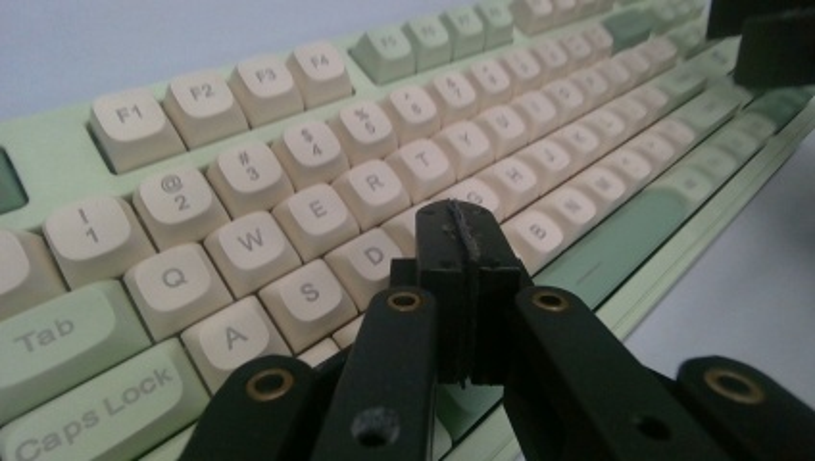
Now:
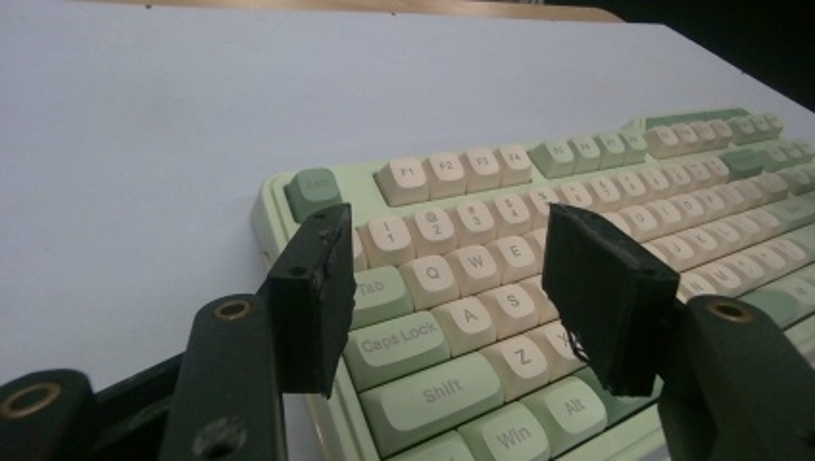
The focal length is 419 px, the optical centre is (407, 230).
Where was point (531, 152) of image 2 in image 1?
[353, 49]
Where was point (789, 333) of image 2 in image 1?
[677, 238]
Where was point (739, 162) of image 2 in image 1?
[624, 27]
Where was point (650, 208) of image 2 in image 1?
[517, 106]
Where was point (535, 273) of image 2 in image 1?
[354, 235]
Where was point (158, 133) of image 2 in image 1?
out of view
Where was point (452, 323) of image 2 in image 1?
[204, 357]
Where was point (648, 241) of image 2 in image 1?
[513, 153]
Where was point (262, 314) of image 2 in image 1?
on the gripper
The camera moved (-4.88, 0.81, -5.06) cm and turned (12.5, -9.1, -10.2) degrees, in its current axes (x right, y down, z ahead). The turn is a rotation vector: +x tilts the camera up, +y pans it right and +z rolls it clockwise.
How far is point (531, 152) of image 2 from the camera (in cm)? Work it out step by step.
Same point in image 1: (353, 49)
Lens distortion: small
Without the rotation = (353, 49) rotated by (-12.5, 9.1, 10.2) degrees = (444, 149)
Parallax in x = 444 − 531 = -87 px
Pixels from centre = 444 − 407 = 37 px
Depth = (focal length × move right − pixels from centre × move ahead) / parallax = (419 × (-4.88) − 37 × (-5.06)) / (-87) = (-2044.72 − (-187.22)) / (-87) = -1857.5 / (-87) = 21.4 cm
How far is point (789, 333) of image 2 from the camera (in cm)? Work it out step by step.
Same point in image 1: (677, 238)
Lens distortion: small
Without the rotation = (677, 238) rotated by (-12.5, 9.1, 10.2) degrees = (783, 402)
Parallax in y = 402 − 333 = 69 px
Pixels from centre = 402 − 230 = 172 px
Depth = (focal length × move down − pixels from centre × move ahead) / parallax = (419 × 0.81 − 172 × (-5.06)) / 69 = (339.39 − (-870.32)) / 69 = 1209.71 / 69 = 17.5 cm
